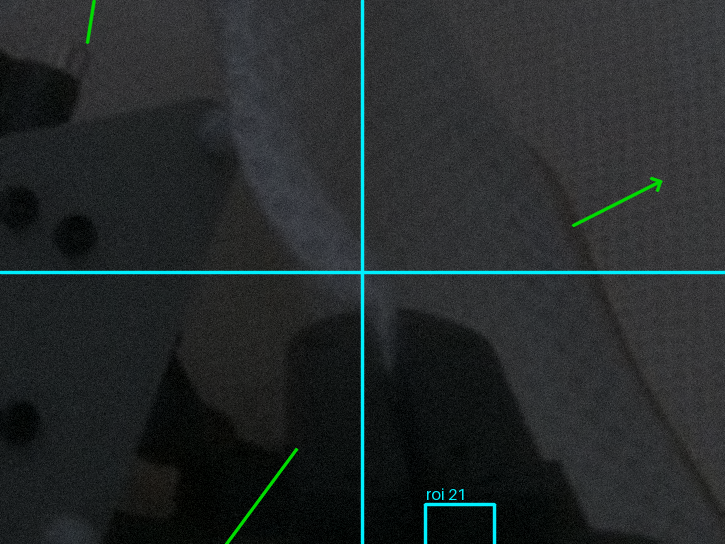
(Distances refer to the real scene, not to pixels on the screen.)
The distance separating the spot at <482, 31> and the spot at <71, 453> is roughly 20.1 centimeters.
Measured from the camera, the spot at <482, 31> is 28.5 centimeters away.
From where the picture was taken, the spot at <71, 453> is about 11.3 centimeters away.
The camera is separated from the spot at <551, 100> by 27.3 centimeters.
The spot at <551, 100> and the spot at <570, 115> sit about 0.7 centimeters from each other.
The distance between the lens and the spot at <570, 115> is 27.0 centimeters.
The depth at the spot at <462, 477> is 7.9 centimeters.
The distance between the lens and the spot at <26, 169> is 11.3 centimeters.
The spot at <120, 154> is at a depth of 12.0 centimeters.
